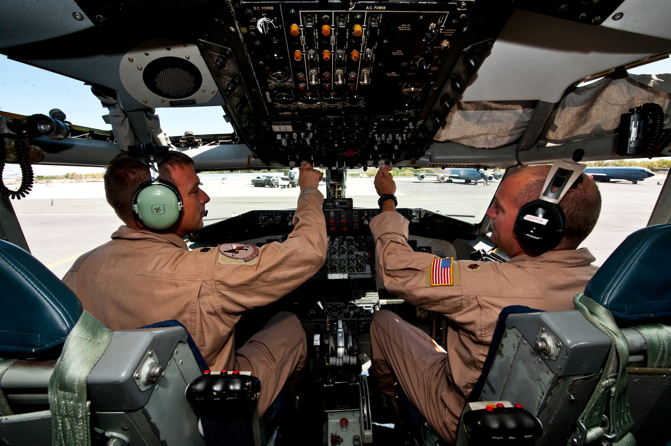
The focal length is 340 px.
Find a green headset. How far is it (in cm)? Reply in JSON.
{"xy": [154, 191], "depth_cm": 71.8}
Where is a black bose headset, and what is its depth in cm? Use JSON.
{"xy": [547, 209], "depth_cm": 64.5}
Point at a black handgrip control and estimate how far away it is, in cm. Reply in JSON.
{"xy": [502, 426], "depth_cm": 46.8}
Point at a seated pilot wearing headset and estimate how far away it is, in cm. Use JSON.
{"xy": [478, 284], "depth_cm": 67.8}
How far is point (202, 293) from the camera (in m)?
0.68
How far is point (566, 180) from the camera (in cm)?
64.6
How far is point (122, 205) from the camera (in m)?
0.78
